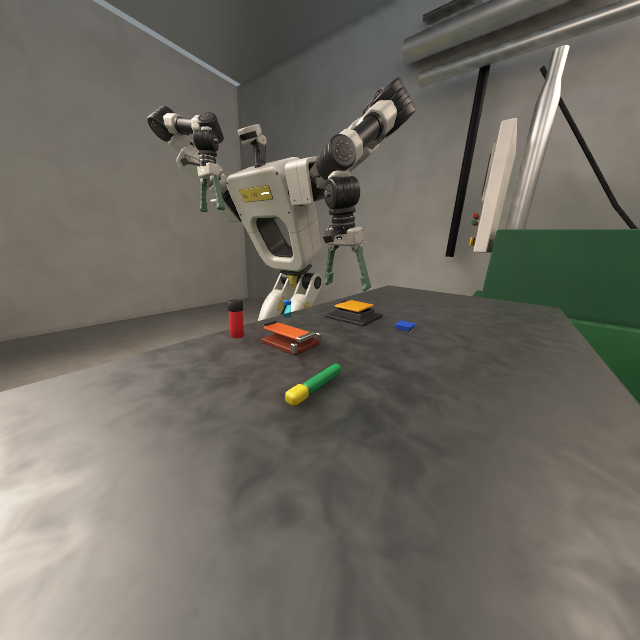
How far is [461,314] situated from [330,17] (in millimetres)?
3635

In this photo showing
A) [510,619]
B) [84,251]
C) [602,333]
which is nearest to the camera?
[510,619]

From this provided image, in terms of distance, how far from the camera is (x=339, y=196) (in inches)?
23.79

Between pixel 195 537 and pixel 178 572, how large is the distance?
0.025 metres

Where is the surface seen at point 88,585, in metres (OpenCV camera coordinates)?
(-0.178, 0.204, 0.187)

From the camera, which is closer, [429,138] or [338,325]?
[338,325]

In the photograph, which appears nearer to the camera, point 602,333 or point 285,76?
point 602,333

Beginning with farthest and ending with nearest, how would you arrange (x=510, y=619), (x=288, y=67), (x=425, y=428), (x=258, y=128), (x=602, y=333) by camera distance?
(x=288, y=67) → (x=602, y=333) → (x=258, y=128) → (x=425, y=428) → (x=510, y=619)

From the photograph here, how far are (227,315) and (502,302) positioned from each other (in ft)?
11.005

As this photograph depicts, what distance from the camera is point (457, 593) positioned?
0.191 m

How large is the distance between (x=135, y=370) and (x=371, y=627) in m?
0.531

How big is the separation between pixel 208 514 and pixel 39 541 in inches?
5.44

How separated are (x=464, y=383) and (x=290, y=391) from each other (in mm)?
350

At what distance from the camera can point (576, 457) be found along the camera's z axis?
322 millimetres

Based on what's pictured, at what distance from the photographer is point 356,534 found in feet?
0.745

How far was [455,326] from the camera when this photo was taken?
84.9cm

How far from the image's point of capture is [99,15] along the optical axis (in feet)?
8.488

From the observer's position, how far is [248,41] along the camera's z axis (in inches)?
117.14

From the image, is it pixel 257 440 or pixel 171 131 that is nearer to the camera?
pixel 257 440

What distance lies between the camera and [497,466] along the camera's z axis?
30.4 cm

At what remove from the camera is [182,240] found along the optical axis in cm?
368.8

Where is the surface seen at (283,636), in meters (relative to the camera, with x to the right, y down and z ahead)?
(-0.025, 0.216, 0.167)

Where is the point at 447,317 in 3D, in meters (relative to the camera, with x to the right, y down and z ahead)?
(0.499, -0.010, 0.956)
